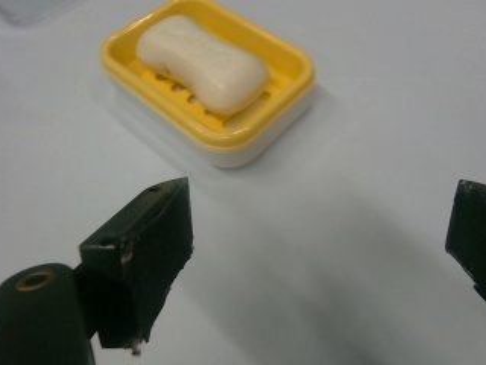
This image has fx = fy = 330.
(1) Looking at the picture, what's the actual width of the soap bar at pixel (224, 73)? A rough figure will do.
Solution: 0.04 m
(2) What's the camera's distance to the soap bar at pixel (224, 73)? A rough figure will do.
Solution: 0.20 m
(3) How far is the yellow soap dish from where the picture was taken? A rough figure will do.
Solution: 0.18 m
